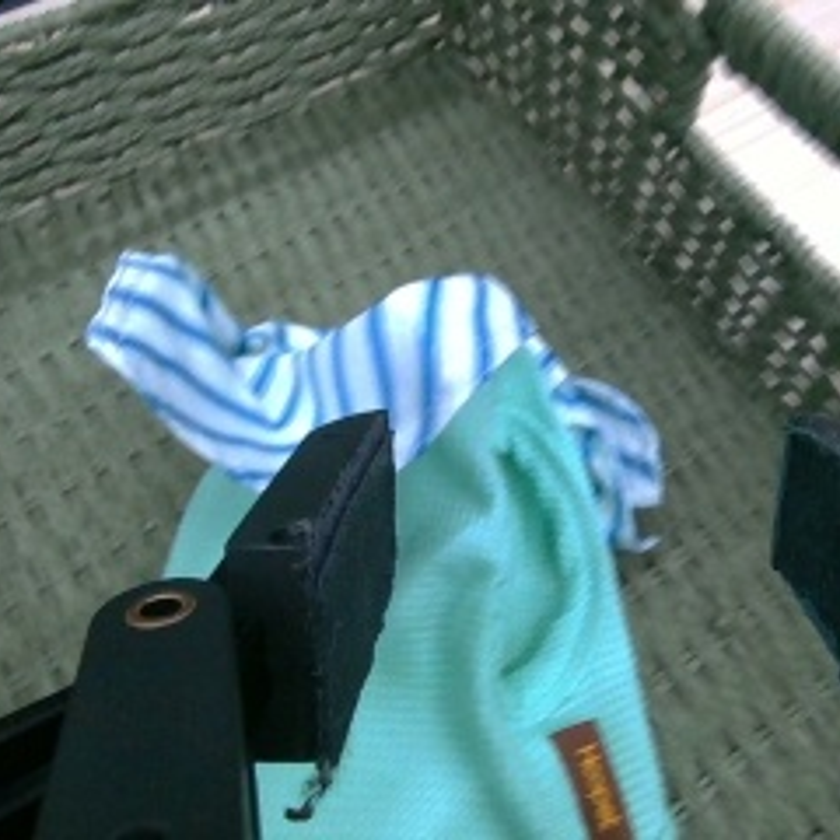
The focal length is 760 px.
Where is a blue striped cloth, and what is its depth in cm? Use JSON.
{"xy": [246, 386], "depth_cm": 19.3}
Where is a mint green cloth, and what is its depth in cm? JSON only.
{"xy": [502, 666], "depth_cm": 20.3}
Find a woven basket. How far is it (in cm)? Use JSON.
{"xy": [348, 148], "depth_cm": 30.3}
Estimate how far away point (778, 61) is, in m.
0.170
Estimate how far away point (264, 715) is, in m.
0.074
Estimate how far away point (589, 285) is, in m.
0.275
